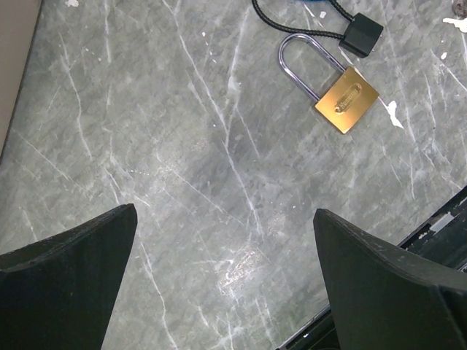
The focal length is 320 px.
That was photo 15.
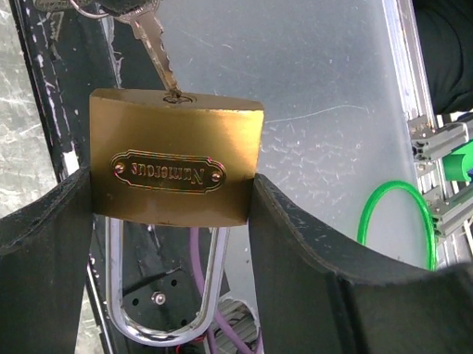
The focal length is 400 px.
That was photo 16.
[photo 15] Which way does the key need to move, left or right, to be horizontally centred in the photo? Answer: Left
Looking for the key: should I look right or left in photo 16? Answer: Left
